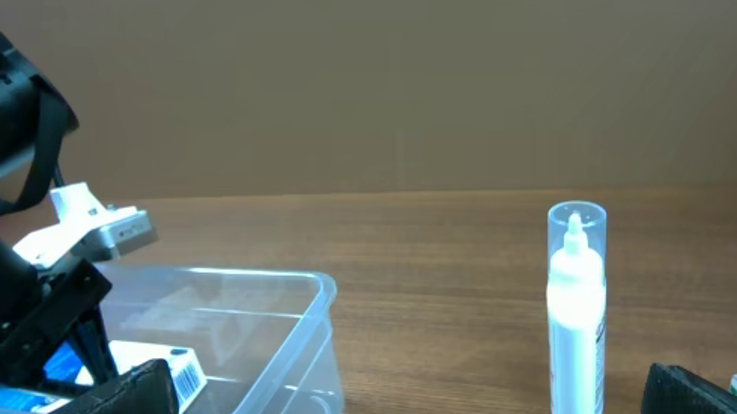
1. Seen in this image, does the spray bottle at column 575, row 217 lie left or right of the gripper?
Right
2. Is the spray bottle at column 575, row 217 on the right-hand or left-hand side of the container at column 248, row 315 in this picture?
Right
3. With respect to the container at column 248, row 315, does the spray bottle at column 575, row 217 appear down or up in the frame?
Up
